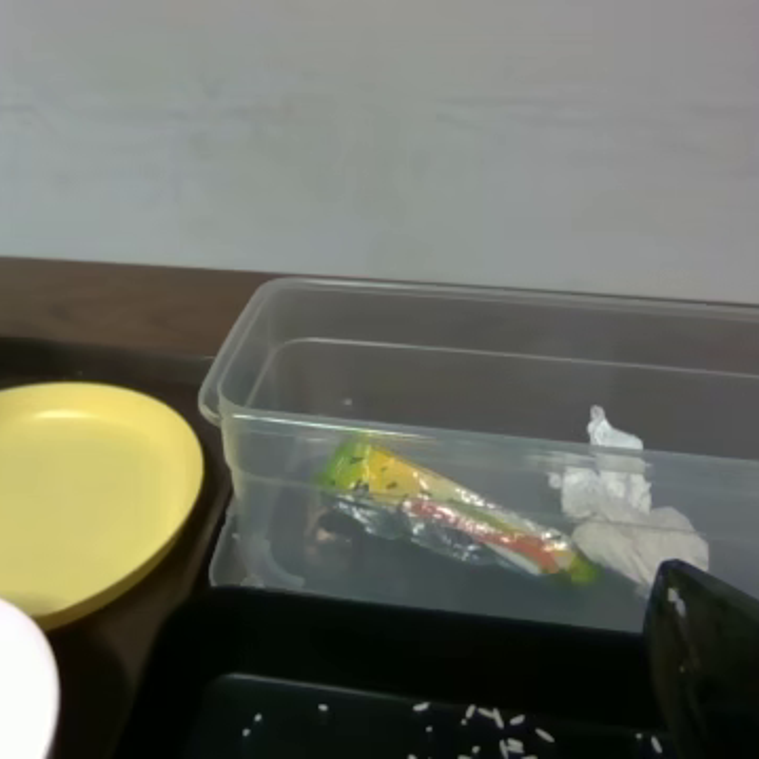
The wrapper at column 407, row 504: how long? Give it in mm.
Around 106 millimetres

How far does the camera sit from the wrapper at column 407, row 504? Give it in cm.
Around 28 centimetres

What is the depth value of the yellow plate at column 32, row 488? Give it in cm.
Around 37 centimetres

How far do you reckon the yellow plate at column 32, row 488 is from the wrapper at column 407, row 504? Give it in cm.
Around 20 centimetres

